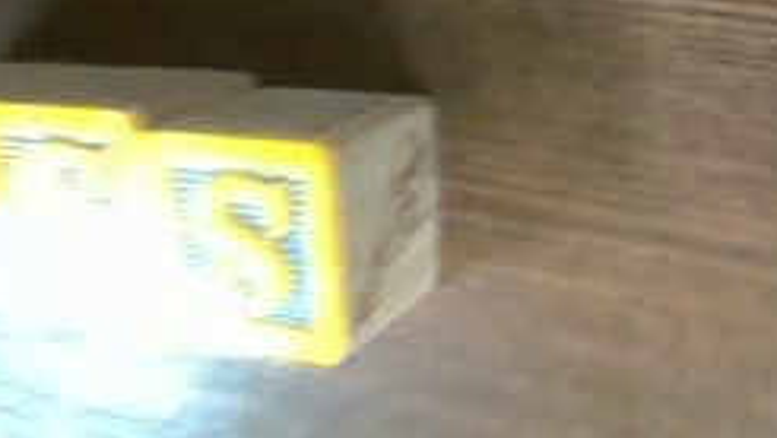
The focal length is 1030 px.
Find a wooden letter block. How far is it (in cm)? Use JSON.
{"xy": [299, 166], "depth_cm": 12.6}
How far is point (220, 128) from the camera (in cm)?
13.2
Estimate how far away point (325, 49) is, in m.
0.154
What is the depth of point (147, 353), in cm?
19.2
